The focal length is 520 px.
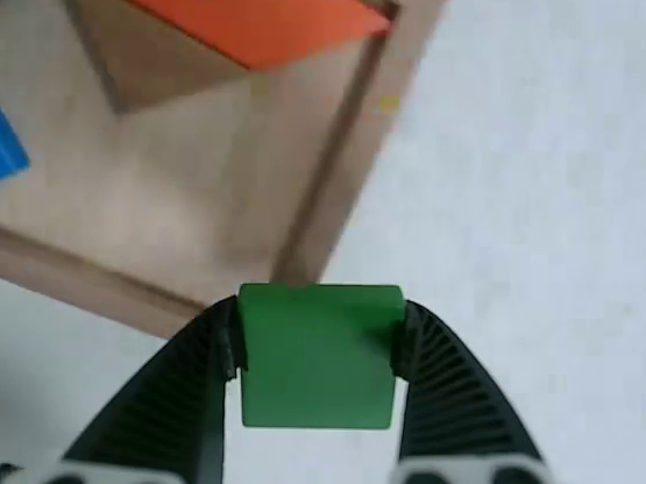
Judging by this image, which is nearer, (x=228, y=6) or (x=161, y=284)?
(x=228, y=6)

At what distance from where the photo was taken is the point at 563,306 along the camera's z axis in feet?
0.55

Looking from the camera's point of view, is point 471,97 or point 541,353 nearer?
point 471,97

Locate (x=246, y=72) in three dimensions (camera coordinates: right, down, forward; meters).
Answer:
(-0.019, -0.042, 0.132)

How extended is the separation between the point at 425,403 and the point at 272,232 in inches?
2.94

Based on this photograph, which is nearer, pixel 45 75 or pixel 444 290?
pixel 45 75

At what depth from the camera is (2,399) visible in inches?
6.94

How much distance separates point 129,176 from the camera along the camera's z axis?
14.8cm

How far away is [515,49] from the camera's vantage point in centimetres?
13.8

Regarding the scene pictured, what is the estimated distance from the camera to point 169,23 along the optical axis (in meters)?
0.13

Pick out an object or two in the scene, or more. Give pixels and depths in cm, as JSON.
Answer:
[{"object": "green square", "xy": [317, 361], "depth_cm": 13.1}]

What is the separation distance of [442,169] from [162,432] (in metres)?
0.10

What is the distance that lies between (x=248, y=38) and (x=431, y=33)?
0.04 m

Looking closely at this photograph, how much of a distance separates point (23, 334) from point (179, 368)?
9.5 cm

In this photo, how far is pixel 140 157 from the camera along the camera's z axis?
0.15 m

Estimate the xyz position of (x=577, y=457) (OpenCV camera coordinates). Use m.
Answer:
(0.093, 0.079, 0.193)

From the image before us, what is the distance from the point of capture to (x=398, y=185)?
0.495ft

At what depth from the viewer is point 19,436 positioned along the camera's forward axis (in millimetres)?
182
